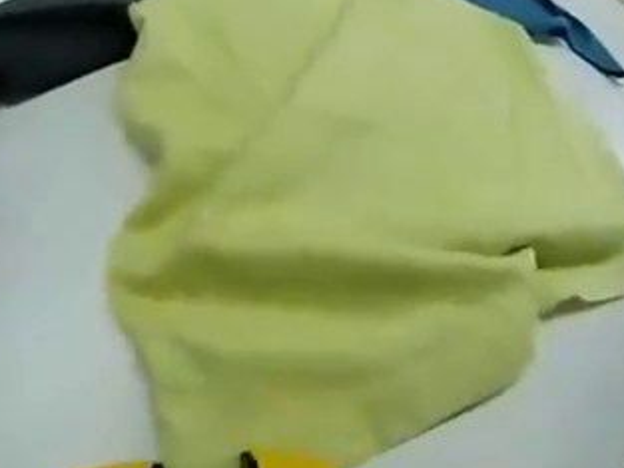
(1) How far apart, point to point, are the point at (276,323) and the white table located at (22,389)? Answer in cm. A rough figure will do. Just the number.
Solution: 9
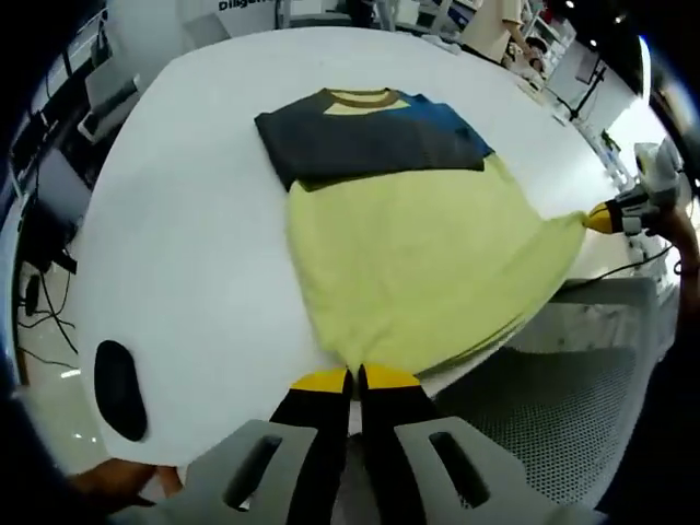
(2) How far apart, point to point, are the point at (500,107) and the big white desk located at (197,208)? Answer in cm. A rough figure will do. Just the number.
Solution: 74
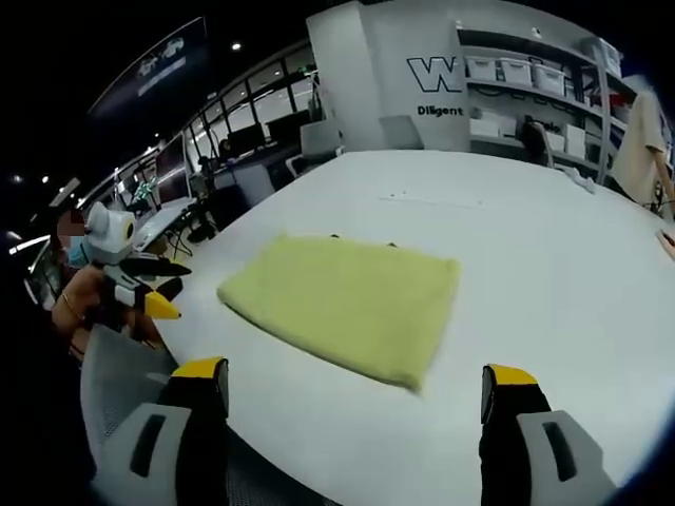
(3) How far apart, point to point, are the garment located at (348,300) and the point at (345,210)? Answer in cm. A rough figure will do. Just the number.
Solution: 30
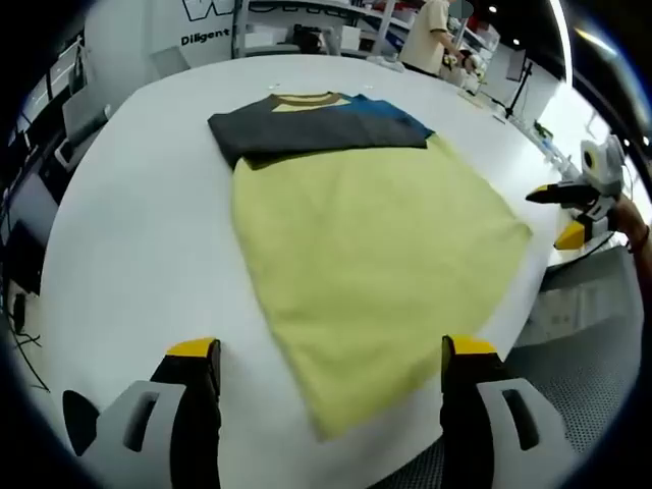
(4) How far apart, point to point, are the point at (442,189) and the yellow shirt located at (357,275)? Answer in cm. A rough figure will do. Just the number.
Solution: 17
